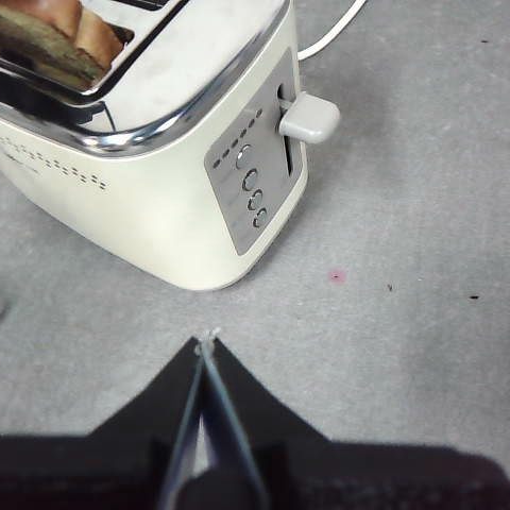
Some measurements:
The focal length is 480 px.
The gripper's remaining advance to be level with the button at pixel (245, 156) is 6.0 inches.
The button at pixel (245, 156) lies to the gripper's right.
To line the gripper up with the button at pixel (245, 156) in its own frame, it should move 0.8 inches to the right and 1.0 inches up.
